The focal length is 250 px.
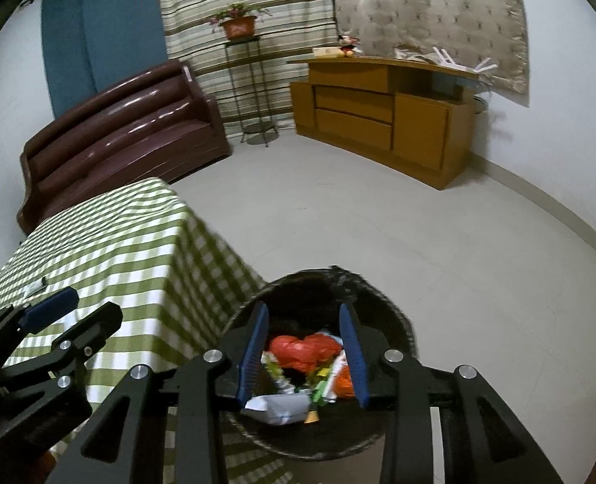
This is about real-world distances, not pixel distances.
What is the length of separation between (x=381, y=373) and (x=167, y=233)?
0.245m

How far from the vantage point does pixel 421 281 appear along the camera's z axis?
0.834 meters

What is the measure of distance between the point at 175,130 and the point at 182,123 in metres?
0.166

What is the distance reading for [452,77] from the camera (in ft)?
3.610

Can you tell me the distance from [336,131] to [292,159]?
37.9 centimetres

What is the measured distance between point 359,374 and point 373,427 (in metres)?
0.192

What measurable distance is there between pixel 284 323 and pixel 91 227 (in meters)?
0.375

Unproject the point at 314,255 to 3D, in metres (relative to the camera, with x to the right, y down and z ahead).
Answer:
(0.066, 0.053, 1.002)

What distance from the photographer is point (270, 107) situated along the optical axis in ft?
6.645

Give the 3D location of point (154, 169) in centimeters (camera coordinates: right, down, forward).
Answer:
(-105.0, -52.9, 155.6)

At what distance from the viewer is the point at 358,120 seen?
1.424 meters

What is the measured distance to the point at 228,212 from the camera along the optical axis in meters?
1.313

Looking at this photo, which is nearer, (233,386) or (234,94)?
(233,386)

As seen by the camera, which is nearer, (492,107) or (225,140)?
(492,107)

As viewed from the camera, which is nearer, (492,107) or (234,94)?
(492,107)

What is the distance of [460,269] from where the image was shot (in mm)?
839

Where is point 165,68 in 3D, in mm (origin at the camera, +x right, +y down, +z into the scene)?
(-1219, -1584, 1630)

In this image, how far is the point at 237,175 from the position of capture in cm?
162.7

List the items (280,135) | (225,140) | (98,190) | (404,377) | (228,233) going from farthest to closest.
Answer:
(280,135) → (225,140) → (98,190) → (228,233) → (404,377)

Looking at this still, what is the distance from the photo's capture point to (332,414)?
0.830 ft

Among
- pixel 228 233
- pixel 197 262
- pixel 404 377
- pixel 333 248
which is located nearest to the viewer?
pixel 404 377

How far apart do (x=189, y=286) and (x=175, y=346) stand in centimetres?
8.0

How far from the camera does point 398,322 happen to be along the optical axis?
256 mm
